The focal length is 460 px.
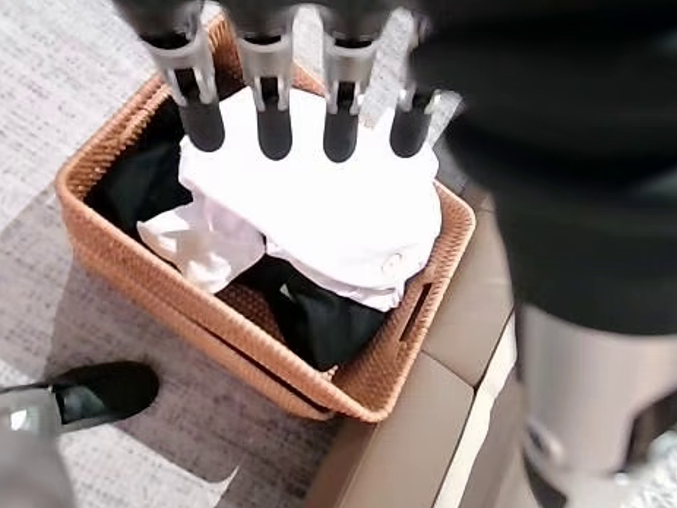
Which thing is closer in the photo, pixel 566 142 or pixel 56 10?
pixel 566 142

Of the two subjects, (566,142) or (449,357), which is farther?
(449,357)

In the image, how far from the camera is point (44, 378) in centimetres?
52.7

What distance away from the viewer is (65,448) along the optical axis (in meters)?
0.513

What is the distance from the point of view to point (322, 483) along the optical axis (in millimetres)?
455

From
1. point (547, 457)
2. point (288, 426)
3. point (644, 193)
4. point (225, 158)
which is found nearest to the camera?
point (644, 193)

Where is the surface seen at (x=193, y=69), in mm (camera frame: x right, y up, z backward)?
(-43, 54, -137)

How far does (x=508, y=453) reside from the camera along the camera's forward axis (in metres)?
0.415

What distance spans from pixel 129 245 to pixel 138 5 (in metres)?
0.356

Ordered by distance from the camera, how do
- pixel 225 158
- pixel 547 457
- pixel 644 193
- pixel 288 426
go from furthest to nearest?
1. pixel 288 426
2. pixel 225 158
3. pixel 547 457
4. pixel 644 193

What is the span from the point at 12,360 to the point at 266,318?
0.314 meters

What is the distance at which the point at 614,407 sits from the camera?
6.4 cm

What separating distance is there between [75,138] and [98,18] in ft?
0.663

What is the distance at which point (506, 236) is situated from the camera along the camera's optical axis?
6.5cm

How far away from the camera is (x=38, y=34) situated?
646 millimetres

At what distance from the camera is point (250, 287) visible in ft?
1.651

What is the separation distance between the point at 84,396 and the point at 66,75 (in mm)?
446

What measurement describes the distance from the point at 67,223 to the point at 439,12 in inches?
18.70

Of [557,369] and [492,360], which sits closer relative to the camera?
[557,369]

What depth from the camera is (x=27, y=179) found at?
0.585 m

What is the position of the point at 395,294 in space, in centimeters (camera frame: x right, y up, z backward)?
(6.5, -4.7, -51.6)

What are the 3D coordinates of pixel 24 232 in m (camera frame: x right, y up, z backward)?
(-0.399, 0.028, -0.566)

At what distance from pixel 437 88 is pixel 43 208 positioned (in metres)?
0.653
